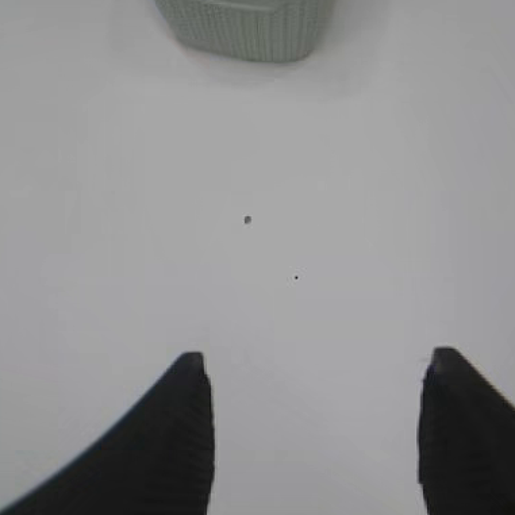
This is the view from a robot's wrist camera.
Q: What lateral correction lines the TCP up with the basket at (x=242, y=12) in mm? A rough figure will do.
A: left by 44 millimetres
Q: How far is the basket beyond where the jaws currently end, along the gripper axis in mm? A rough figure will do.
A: 404 millimetres
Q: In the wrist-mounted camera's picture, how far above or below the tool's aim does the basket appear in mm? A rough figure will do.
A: up by 17 millimetres
